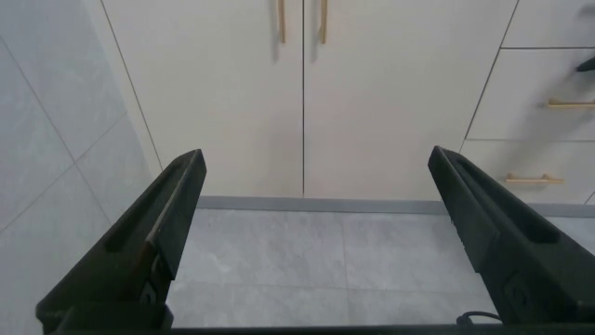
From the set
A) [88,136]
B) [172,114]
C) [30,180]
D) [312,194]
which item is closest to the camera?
[30,180]

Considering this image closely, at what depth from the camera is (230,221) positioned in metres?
1.045

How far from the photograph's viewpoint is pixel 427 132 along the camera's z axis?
2.555 ft

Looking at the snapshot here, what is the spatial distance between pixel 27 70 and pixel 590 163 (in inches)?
51.67

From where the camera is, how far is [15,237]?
0.502 metres

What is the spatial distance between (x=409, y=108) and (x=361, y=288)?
50.8cm

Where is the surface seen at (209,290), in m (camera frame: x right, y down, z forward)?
(-0.247, 0.341, 0.865)

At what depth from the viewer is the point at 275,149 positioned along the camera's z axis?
0.841 metres

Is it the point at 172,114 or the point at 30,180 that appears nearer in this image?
the point at 30,180

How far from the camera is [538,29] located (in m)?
0.611

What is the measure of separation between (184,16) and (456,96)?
63.6cm

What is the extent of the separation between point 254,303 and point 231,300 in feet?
0.211

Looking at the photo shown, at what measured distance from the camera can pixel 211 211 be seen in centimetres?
107.2

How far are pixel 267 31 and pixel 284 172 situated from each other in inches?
15.51

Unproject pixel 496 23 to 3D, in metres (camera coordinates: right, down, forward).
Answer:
(0.409, -0.300, 0.607)

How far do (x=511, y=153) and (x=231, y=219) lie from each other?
869 millimetres

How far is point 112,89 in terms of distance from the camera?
0.719 m

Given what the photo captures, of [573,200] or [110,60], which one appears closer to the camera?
[110,60]

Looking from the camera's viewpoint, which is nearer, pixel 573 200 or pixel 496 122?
pixel 496 122

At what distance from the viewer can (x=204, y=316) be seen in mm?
807

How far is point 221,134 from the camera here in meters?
0.816

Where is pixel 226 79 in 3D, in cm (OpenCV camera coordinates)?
(-16.4, -21.7, 71.3)

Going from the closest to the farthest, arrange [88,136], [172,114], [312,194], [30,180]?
[30,180], [88,136], [172,114], [312,194]
